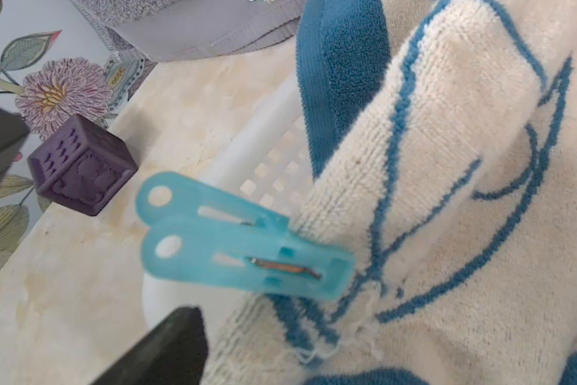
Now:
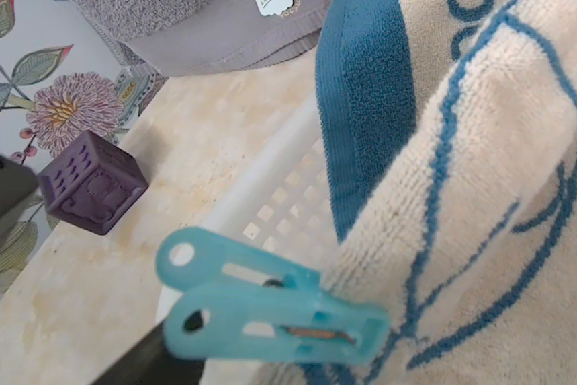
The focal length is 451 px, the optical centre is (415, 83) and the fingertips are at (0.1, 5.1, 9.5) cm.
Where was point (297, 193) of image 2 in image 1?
[280, 168]
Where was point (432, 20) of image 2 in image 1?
[409, 0]
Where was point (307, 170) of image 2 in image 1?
[289, 147]
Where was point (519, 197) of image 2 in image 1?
[480, 155]
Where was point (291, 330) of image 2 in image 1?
[259, 262]
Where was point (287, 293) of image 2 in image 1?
[255, 230]
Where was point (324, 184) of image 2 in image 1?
[306, 160]
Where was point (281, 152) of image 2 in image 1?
[263, 128]
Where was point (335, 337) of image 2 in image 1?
[301, 272]
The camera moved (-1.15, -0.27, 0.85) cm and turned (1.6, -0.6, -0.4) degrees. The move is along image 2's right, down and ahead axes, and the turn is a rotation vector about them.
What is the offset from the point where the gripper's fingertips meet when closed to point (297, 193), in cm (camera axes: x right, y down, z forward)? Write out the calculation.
Same point in image 1: (280, 168)
Lens distortion: small, but non-square pixels can throw off triangulation
Estimated depth ≈ 24.7 cm
Right of the camera ≈ -6.5 cm
Down from the camera ≈ 5.6 cm
Offset = (right, down, depth) - fingertips = (-6.5, 5.6, 24.7) - (0.1, 5.1, 9.5) = (-6.6, 0.5, 15.2) cm
Between the fingers? no
